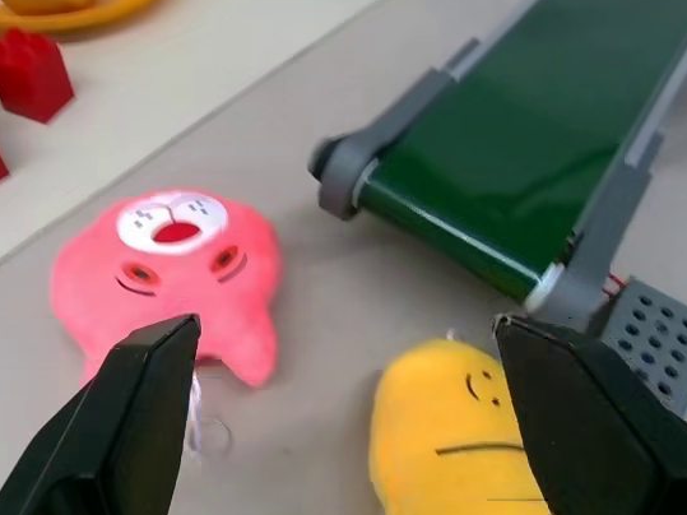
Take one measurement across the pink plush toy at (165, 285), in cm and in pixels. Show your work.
True size: about 8.6 cm
Opposite edges: (51, 282), (275, 289)
Apparent size = sqrt((275 - 51)^2 + (289 - 282)^2) = 224 px
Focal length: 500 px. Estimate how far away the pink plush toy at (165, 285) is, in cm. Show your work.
Depth = focal length * true size / apparent size = 500 * 8.6 / 224 = 19.2 cm
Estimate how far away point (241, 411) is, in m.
0.207
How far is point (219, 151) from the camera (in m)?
0.289
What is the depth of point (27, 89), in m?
0.280
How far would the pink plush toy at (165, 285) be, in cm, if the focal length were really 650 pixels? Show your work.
Depth = focal length * true size / apparent size = 650 * 8.6 / 224 = 25.0 cm
